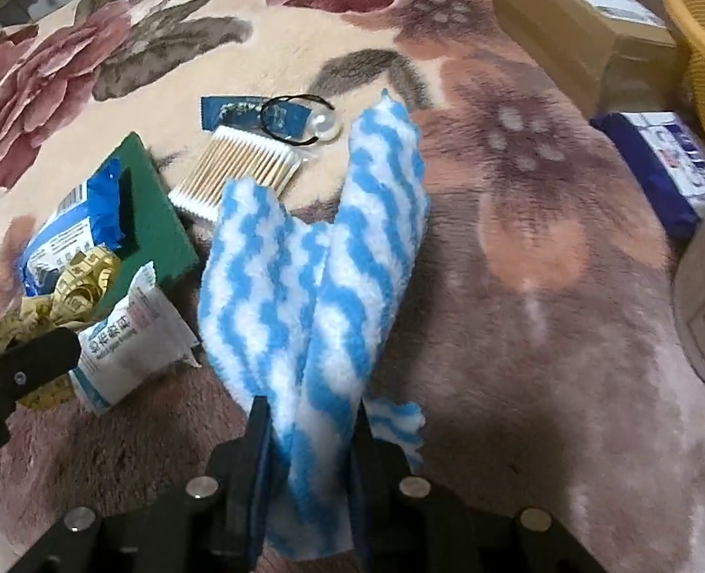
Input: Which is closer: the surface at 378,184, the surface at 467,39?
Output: The surface at 378,184, by the look of it.
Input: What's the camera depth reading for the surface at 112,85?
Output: Looks like 422mm.
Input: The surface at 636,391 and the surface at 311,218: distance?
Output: That's roughly 207mm.
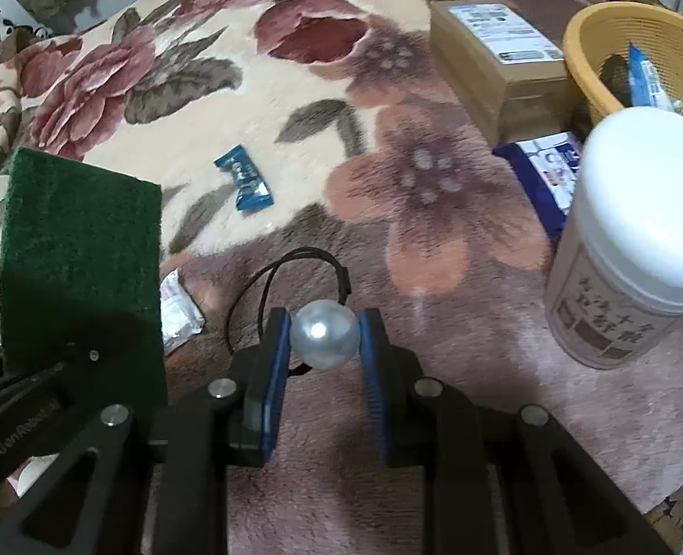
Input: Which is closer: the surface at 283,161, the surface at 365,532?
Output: The surface at 365,532, by the look of it.
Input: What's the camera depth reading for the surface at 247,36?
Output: Looks like 465mm.
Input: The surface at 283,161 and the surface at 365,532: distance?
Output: That's roughly 327mm.
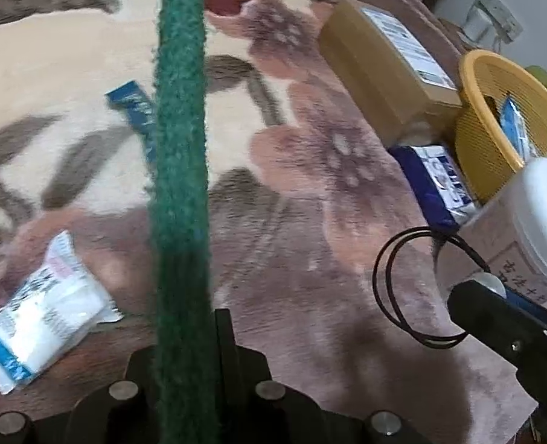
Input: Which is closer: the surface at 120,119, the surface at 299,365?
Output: The surface at 299,365, by the look of it.
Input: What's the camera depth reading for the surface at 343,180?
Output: Looks like 319mm.
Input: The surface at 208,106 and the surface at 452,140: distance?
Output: That's roughly 296mm.
